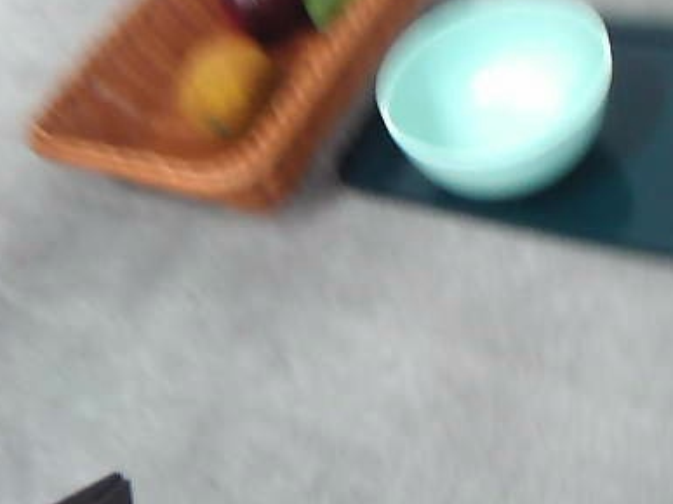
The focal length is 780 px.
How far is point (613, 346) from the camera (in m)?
0.363
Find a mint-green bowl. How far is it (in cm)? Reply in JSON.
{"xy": [496, 84], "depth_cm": 44.7}
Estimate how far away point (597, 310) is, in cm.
37.6
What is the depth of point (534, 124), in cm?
44.0
